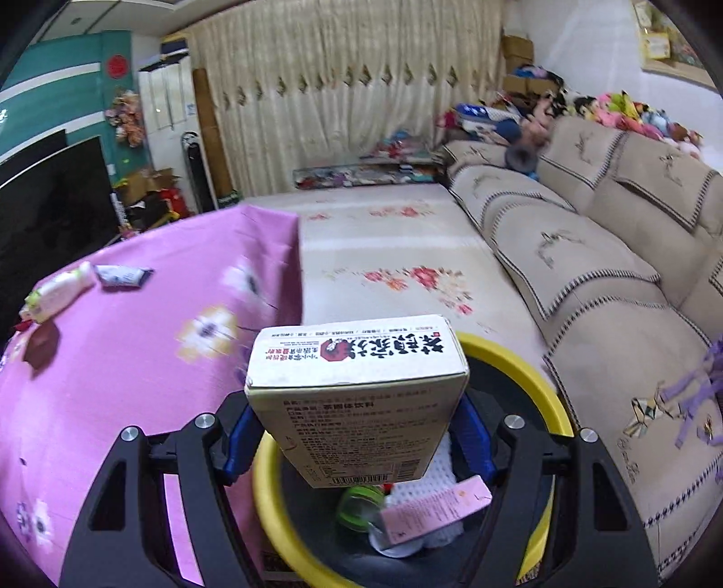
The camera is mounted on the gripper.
- what depth is the low cream platform at pixel (x=384, y=244) at
No need to be exact.
- about 1351 millimeters
- Who is nearer to the camera, the beige cardboard box at pixel (x=356, y=393) or the yellow-rimmed trash bin at pixel (x=519, y=367)?
- the beige cardboard box
- Depth of the spot at pixel (x=469, y=135) from the viewer? No need to be exact.
- about 1657 millimeters
- Estimate how far from the lens the spot at pixel (x=283, y=136) is. No need to be exact.
- about 2294 millimeters
- Depth of the spot at pixel (x=251, y=443) from the viewer? No need to be exact.
- about 80 millimeters
- Tell me how far into the scene the spot at pixel (x=536, y=229) sits, measured from the camera. No need to be exact.
- about 840 millimeters
- The spot at pixel (x=556, y=162) and the spot at pixel (x=135, y=335): which is further from the camera?
- the spot at pixel (x=556, y=162)
